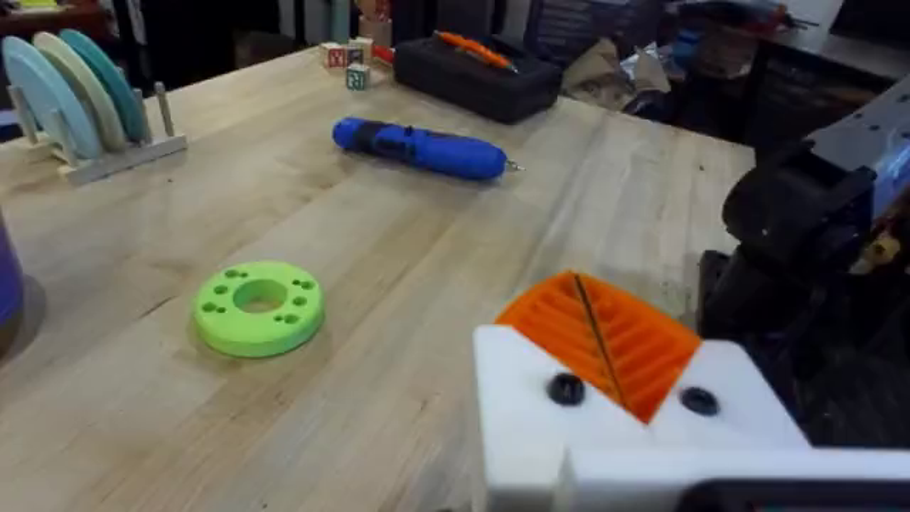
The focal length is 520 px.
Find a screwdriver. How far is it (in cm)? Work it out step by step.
Pixel: (420, 147)
Endpoints: (421, 169), (428, 130)
Apparent size = sqrt((428 - 421)^2 + (169 - 130)^2) = 40 px
Physical size ≈ 4.5 cm
Depth = focal length * physical size / apparent size = 520 * 4.5 / 40 = 58.5 cm
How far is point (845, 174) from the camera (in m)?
0.34
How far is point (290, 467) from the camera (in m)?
0.30
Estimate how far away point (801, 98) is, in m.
1.61
